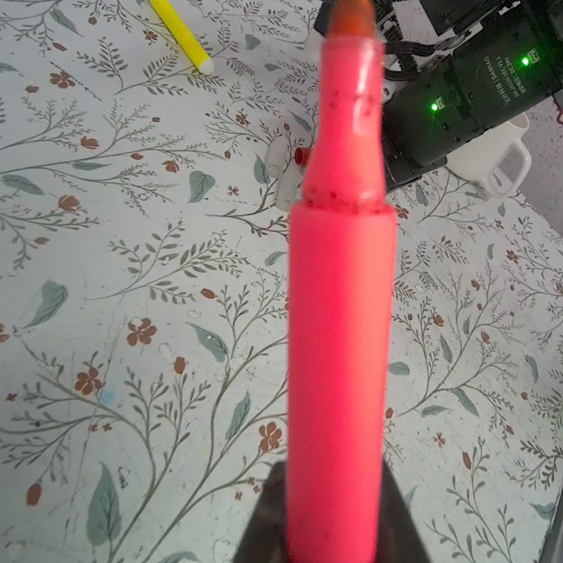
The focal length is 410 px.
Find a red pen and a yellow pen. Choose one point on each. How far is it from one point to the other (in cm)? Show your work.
Red pen: at (340, 217), depth ≈ 5.4 cm
Yellow pen: at (161, 5), depth ≈ 40.4 cm
Offset across the image ≈ 27.6 cm
Depth offset = 40.4 − 5.4 = 35.0 cm
Total distance = √(offset across the image² + depth offset²) = √(27.6² + 35.0²) = 44.6 cm
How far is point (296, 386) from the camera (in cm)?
6.1
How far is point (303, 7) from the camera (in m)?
0.581
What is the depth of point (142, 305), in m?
0.253
